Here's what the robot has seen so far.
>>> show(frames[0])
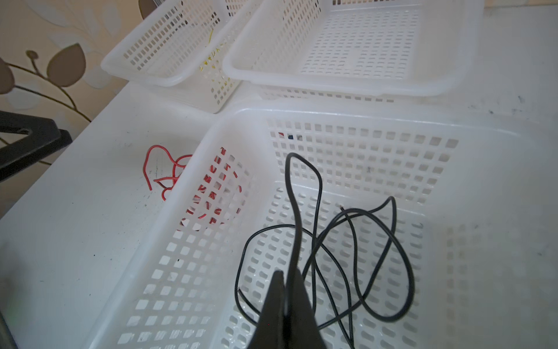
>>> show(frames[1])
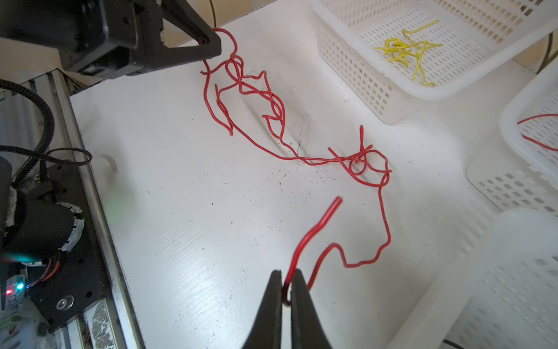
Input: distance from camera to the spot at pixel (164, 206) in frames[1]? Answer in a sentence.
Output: It's 0.270 metres away.
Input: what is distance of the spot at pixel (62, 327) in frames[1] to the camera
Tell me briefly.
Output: About 0.211 metres from the camera.
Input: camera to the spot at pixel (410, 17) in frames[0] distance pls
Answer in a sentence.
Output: That's 0.350 metres.
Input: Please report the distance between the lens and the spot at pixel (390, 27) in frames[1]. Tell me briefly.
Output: 0.396 metres or so.
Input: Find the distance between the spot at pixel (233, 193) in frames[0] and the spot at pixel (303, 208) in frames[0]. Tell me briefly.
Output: Just about 0.086 metres.
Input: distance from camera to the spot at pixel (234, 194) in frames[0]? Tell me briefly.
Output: Approximately 0.218 metres.
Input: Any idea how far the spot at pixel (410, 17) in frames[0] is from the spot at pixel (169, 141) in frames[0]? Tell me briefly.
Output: Just about 0.494 metres.
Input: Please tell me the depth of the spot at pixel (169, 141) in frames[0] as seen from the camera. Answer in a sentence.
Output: It's about 0.380 metres away.
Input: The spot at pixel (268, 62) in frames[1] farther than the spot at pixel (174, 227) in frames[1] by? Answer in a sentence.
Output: The spot at pixel (268, 62) in frames[1] is farther by 0.115 metres.
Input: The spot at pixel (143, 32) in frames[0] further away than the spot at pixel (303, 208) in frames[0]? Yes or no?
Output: yes
